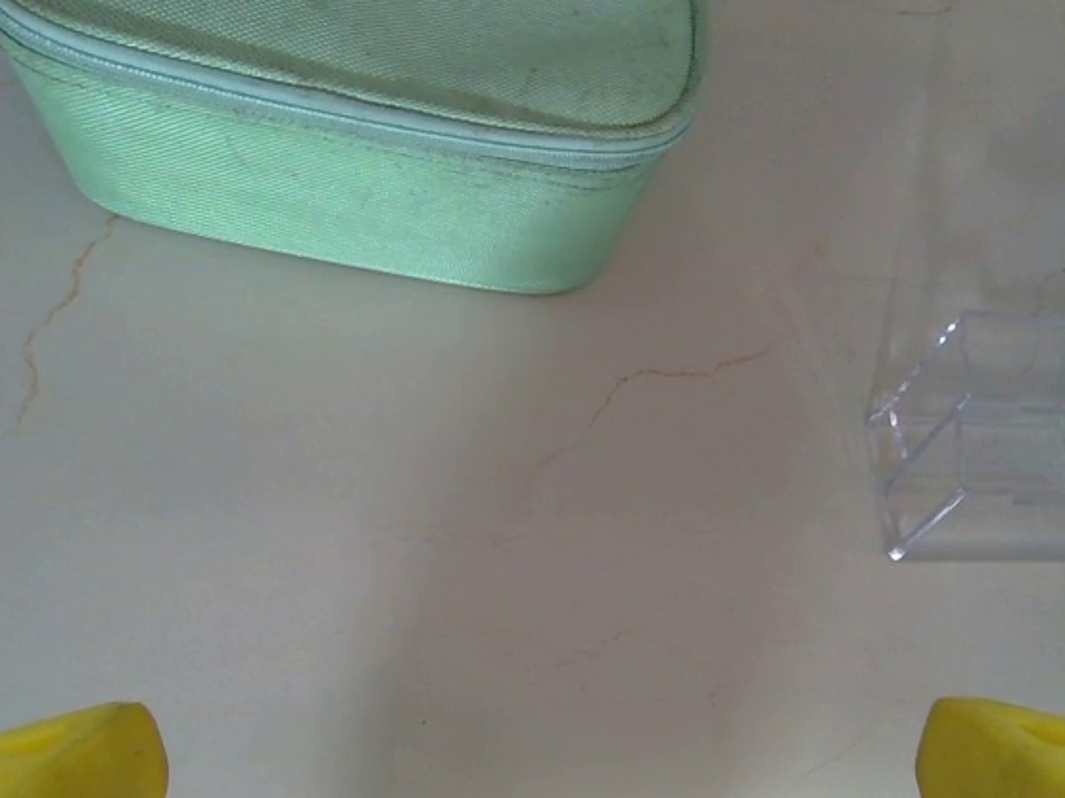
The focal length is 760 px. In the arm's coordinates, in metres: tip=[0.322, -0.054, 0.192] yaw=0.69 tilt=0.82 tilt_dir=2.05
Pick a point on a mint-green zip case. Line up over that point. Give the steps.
Mint-green zip case: pixel (463, 142)
Spot straight below the gripper: (424, 736)
Gap right in the picture: about -0.002 m
Gap up in the picture: about 0.170 m
Picture right, in the arm's axes = (cos(yaw), sin(yaw)) = (cos(0.69), sin(0.69)) = (0.771, 0.637)
Picture up, in the arm's axes = (-sin(yaw), cos(yaw)) = (-0.637, 0.771)
Move = gap right * picture right + gap up * picture up = -0.002 * (0.771, 0.637) + 0.170 * (-0.637, 0.771) = (-0.110, 0.130) m
Goal = tip + move = (0.322, -0.054) + (-0.110, 0.130) = (0.212, 0.076) m
Length of the move = sqrt((-0.110)^2 + 0.130^2) = 0.170 m
Lined up already (within 0.02 m)? 0.170 >= 0.02, so no
